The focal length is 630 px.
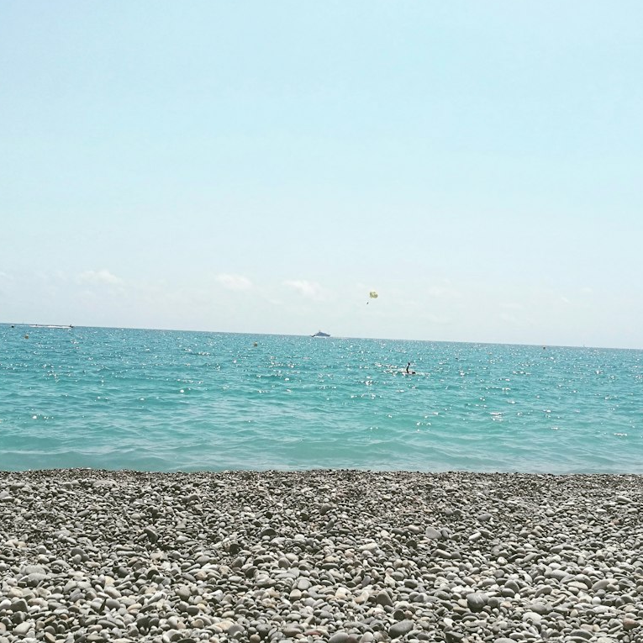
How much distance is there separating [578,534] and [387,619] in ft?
13.5

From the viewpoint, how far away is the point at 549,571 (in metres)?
7.61

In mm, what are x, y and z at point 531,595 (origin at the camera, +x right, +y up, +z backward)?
(2327, -3032, -6979)

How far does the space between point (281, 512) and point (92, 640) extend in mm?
3811

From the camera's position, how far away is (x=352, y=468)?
1658cm

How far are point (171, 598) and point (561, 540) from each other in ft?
17.4

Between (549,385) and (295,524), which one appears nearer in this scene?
(295,524)

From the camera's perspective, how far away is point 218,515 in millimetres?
9324

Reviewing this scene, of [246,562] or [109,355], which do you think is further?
[109,355]

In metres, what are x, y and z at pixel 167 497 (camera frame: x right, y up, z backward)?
(-2.44, -2.80, -10.20)

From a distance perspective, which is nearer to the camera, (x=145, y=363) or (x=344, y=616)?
(x=344, y=616)

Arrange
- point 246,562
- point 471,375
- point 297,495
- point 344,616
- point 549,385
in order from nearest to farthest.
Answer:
point 344,616 < point 246,562 < point 297,495 < point 549,385 < point 471,375

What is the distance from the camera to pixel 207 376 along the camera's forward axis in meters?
46.2

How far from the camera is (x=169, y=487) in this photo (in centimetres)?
1086

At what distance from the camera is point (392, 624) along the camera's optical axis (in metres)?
6.25

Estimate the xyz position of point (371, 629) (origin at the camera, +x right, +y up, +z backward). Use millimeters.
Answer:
(483, -2979, -6153)

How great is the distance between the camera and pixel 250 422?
23613mm

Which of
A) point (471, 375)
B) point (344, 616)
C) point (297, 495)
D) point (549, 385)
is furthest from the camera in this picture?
point (471, 375)

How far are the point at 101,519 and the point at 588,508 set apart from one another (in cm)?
770

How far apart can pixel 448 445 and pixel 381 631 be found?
14.9m

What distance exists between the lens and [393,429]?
23420 millimetres

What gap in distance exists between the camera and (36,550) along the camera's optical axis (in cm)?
800

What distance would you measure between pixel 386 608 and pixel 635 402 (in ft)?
125
